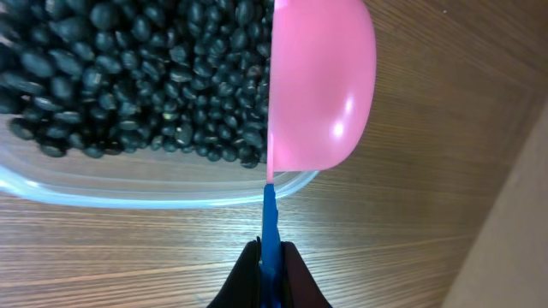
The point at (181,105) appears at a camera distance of 138 mm.
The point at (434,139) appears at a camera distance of 309 mm.
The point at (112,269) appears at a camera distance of 205 mm.
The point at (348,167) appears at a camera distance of 268 mm.
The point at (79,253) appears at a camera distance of 191 mm.
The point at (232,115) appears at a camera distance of 147 mm.
